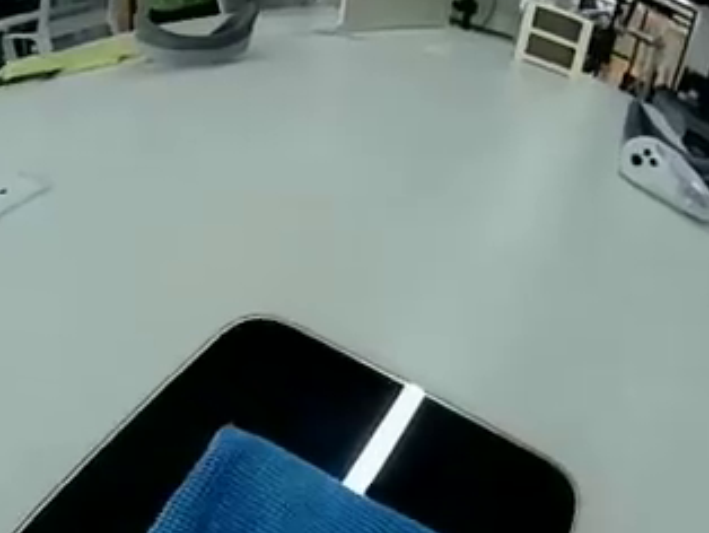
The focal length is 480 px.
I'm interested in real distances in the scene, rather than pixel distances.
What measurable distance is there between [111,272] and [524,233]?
0.867 ft

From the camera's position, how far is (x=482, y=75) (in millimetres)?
795

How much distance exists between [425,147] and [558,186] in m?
0.128

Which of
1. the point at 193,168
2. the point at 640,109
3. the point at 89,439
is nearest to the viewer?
the point at 89,439

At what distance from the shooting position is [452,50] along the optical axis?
0.990 m

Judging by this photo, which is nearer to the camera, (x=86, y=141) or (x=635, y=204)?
(x=86, y=141)

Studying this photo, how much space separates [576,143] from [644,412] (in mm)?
455

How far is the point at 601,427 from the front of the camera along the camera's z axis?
19.4cm

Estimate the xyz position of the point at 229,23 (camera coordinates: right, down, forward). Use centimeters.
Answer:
(-17.3, -38.7, 65.6)

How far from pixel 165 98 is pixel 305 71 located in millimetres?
209

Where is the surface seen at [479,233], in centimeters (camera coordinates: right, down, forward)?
(8.2, -2.4, 30.9)

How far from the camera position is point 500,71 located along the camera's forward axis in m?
0.890

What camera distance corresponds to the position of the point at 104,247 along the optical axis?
24.3cm

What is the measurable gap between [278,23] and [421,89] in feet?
1.866

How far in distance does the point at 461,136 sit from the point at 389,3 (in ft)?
2.642

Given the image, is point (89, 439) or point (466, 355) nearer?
point (89, 439)

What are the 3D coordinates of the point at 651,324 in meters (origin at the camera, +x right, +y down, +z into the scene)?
(0.197, 0.025, 0.271)

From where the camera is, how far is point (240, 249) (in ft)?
0.833

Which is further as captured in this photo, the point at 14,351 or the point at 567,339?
the point at 567,339

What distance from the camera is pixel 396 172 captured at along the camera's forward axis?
1.188ft

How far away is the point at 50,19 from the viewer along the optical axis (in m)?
1.916

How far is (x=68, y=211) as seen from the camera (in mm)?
272

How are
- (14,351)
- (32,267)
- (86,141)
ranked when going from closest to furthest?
1. (14,351)
2. (32,267)
3. (86,141)
